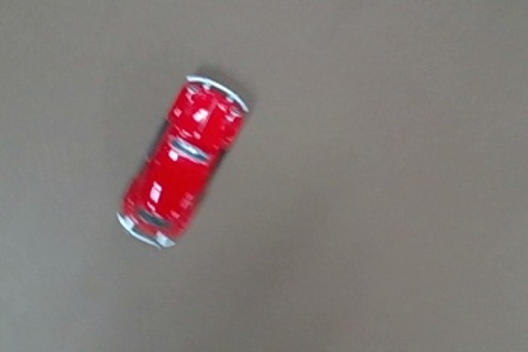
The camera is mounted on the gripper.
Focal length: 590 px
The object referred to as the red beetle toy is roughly 0.12 meters long.
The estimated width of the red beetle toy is 0.04 meters.
